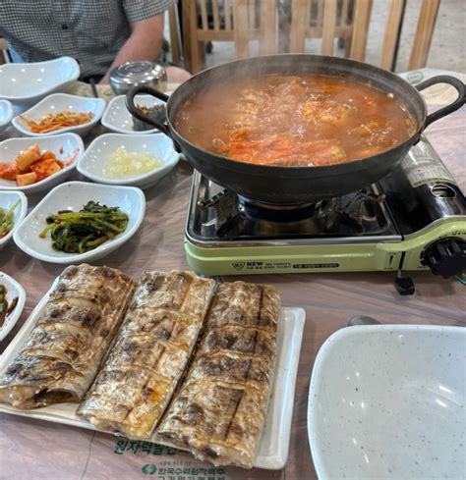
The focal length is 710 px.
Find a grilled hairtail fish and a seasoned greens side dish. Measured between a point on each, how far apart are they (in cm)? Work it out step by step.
Grilled hairtail fish: pixel (228, 378), depth: about 57.4 cm
Seasoned greens side dish: pixel (85, 227), depth: about 73.3 cm
Difference across the image: about 19.5 cm
Depth difference = 73.3 - 57.4 = 15.9 cm
Straight-line distance = sqrt(difference across the image^2 + depth difference^2) = sqrt(19.5^2 + 15.9^2) = 25.2 cm
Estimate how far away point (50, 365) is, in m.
0.589
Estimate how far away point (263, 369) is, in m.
0.581
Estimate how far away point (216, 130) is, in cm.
70.9
